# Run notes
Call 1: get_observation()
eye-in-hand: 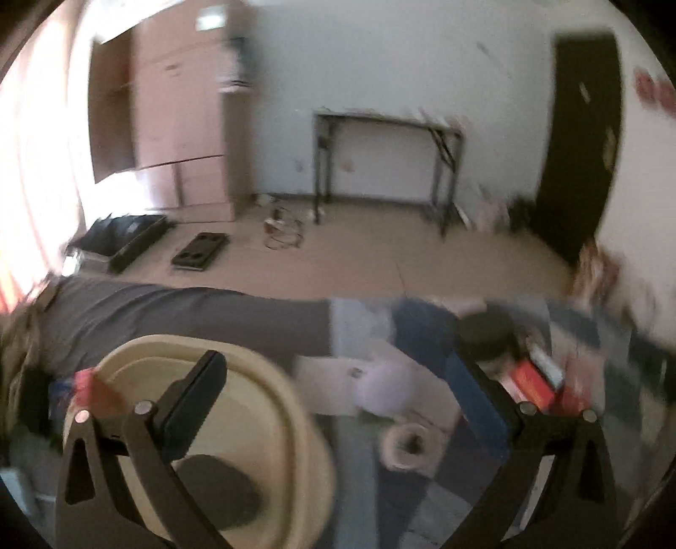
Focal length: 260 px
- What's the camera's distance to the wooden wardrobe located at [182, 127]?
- about 130 cm
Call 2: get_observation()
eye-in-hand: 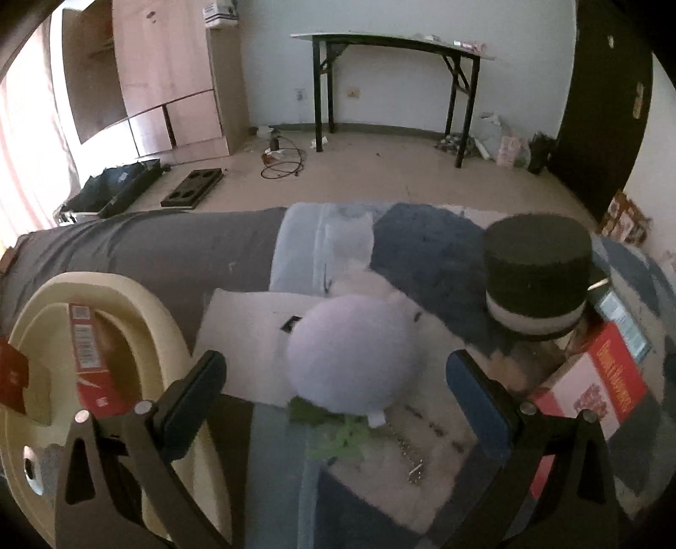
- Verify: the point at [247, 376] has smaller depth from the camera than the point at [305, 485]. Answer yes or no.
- no
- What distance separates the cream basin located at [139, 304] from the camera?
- about 13 cm
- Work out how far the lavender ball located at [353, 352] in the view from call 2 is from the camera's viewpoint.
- about 11 cm
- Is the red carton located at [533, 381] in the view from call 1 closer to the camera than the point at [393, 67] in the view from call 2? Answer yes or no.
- yes
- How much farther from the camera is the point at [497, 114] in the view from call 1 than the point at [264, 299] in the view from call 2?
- 132 cm
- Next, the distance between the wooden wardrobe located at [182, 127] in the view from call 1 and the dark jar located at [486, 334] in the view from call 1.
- about 194 cm
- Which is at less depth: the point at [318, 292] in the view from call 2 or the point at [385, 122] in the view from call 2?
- the point at [318, 292] in the view from call 2
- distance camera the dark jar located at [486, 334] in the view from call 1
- about 24 cm
